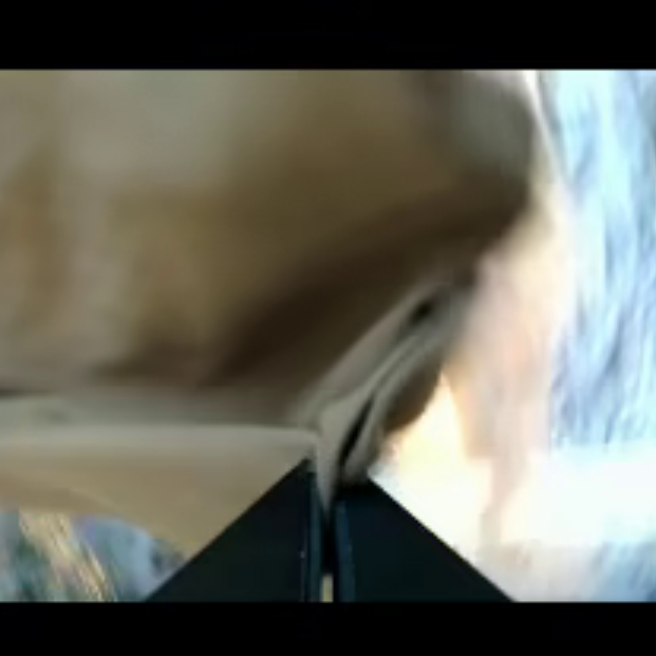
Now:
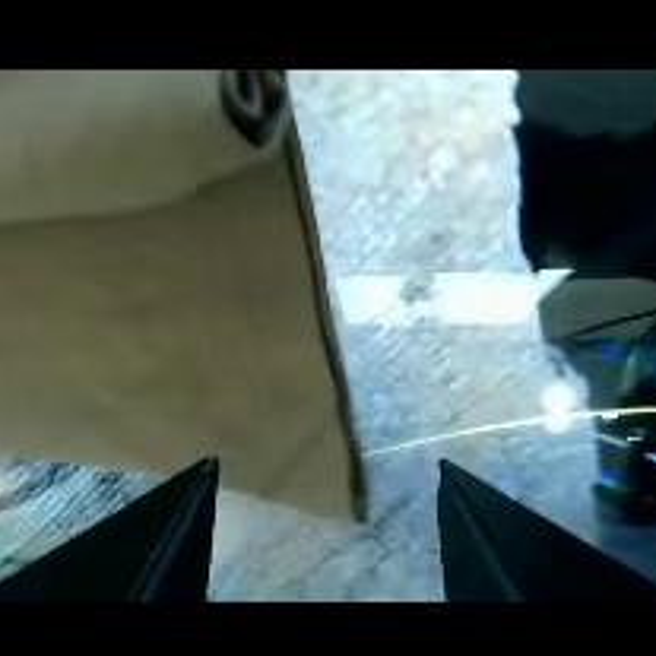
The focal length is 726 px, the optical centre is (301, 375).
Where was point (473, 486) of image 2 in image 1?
on the gripper
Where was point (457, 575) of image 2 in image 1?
on the gripper
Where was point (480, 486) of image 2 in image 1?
on the gripper
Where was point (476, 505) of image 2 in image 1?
on the gripper
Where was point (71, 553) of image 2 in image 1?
on the gripper
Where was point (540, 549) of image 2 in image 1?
on the gripper
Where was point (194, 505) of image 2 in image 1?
on the gripper
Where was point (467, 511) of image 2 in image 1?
on the gripper
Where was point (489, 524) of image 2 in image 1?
on the gripper
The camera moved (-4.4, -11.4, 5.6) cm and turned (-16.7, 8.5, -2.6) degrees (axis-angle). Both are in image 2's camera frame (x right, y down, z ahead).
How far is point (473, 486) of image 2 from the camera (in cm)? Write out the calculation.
Match in image 1: it moves with the camera, so can't triangulate
Estimated depth ≈ 14.9 cm
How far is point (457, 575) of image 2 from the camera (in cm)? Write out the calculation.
Match in image 1: it moves with the camera, so can't triangulate
Estimated depth ≈ 14.9 cm
